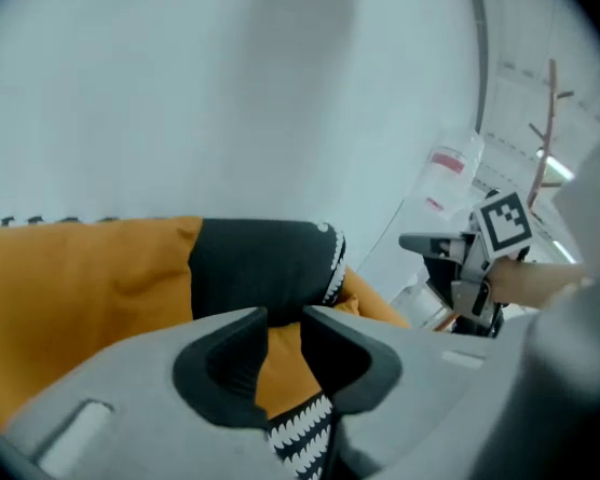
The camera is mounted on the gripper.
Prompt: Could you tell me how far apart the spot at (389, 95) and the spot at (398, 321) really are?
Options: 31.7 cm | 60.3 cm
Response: 60.3 cm

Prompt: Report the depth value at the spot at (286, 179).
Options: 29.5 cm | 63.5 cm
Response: 29.5 cm

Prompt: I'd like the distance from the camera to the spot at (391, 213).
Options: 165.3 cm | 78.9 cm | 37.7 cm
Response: 78.9 cm

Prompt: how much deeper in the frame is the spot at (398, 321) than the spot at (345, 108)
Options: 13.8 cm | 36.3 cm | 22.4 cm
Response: 13.8 cm

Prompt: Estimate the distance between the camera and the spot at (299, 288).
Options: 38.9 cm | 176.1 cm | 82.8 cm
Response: 38.9 cm

